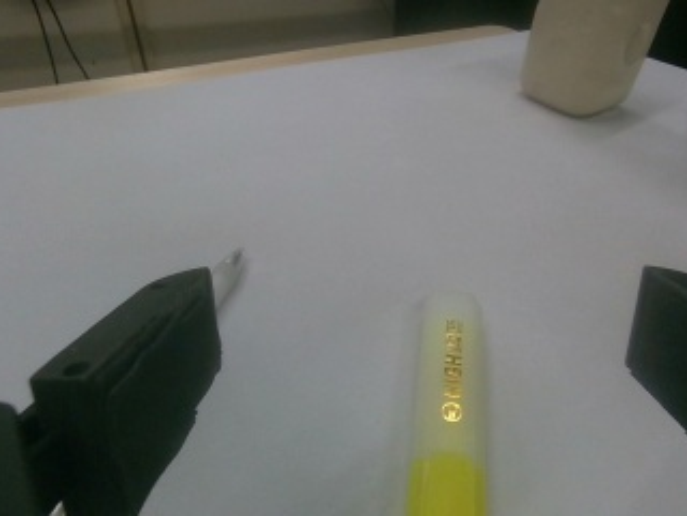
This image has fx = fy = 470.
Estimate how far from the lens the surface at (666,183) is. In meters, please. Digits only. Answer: 0.309
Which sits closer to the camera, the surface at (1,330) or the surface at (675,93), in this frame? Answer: surface at (1,330)
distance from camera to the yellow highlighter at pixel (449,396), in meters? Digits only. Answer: 0.165
